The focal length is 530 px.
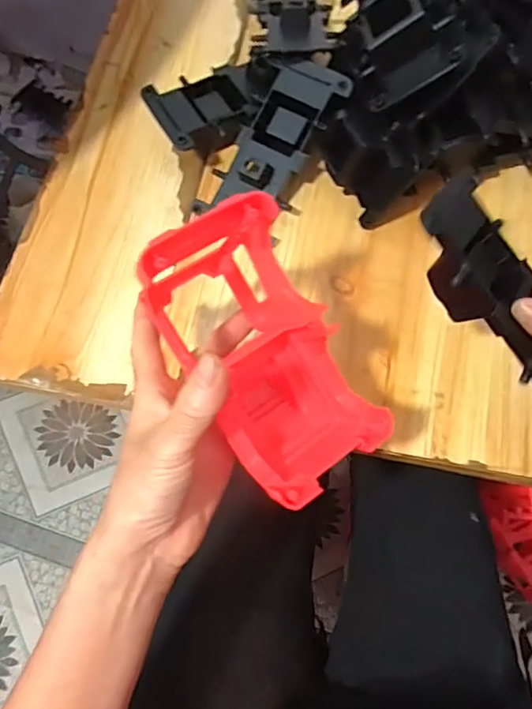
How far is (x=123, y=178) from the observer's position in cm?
46.2

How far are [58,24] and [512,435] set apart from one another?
3.965ft

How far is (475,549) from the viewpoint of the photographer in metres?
0.445

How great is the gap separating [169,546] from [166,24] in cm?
49.5

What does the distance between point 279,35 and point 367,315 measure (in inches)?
9.95

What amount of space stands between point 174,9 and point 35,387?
404 millimetres

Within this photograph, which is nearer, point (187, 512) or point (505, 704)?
point (187, 512)

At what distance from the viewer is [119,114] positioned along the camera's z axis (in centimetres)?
48.7

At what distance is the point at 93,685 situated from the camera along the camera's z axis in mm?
275

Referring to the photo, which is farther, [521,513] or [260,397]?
[521,513]

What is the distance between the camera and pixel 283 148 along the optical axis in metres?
0.432

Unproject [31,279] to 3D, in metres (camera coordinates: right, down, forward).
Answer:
(-0.187, -0.060, 0.428)

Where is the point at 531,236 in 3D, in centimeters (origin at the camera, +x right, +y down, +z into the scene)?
(21.4, -9.5, 42.9)

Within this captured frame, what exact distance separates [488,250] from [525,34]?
0.256m

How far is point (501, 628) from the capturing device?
0.433 metres

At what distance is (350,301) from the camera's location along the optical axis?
1.358 feet

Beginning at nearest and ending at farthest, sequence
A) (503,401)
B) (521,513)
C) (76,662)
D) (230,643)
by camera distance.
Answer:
(76,662) → (503,401) → (230,643) → (521,513)

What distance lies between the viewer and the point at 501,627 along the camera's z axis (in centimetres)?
43.5

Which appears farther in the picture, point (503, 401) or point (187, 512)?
point (503, 401)

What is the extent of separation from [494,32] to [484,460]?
29.4cm

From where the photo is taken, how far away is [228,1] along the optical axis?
535 mm

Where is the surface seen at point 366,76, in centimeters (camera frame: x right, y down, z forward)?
(7.7, -21.4, 41.0)

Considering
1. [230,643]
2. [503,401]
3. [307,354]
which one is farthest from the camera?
[230,643]
